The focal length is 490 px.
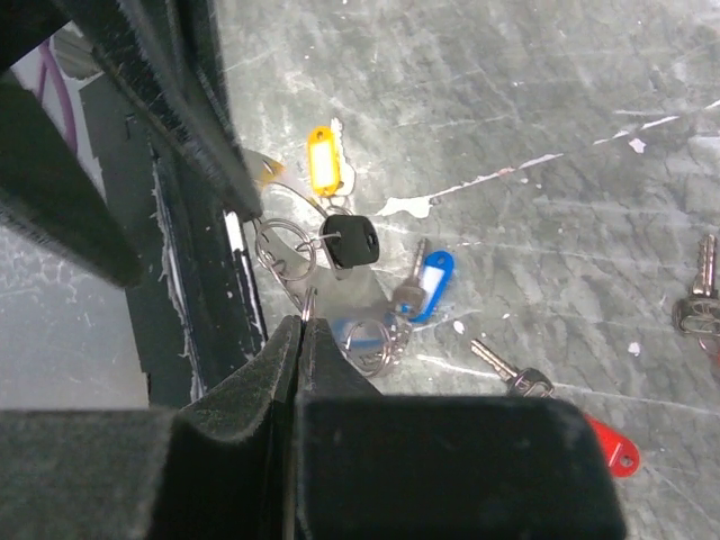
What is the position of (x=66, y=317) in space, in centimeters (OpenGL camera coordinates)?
(-25.9, -4.2, -41.2)

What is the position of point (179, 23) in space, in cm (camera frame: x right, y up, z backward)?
(-4.5, 6.1, -11.7)

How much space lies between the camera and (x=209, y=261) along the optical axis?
14.44 inches

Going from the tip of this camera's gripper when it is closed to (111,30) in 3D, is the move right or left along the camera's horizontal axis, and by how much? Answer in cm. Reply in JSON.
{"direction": "left", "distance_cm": 3.3}

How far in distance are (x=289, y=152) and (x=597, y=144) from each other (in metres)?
0.20

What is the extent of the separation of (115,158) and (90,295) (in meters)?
0.12

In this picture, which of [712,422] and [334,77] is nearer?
[712,422]

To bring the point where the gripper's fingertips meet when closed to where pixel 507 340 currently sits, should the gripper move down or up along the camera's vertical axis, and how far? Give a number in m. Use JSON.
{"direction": "down", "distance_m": 0.024}

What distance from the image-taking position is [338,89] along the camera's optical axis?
0.34 meters

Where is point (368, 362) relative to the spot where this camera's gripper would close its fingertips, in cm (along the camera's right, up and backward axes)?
(2.1, -4.4, -17.9)

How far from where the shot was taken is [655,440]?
0.28 m

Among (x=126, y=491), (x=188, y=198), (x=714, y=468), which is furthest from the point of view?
(x=188, y=198)

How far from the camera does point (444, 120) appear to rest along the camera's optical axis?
313 mm

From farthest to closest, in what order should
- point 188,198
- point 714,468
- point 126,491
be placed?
point 188,198 → point 714,468 → point 126,491

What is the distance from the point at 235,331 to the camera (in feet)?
1.18

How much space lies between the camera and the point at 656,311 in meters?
0.28

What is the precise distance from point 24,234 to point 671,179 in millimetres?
300

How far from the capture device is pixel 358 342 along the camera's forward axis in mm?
330

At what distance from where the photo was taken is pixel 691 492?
270 mm

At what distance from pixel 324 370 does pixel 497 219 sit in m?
0.23

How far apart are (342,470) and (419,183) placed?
0.30 m

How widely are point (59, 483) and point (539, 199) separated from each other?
0.30m

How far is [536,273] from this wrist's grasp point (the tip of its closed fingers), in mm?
190

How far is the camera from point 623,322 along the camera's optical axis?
280 mm

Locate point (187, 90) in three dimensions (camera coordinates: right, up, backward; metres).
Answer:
(-0.040, 0.042, -0.111)

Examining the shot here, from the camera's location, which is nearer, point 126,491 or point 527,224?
point 126,491
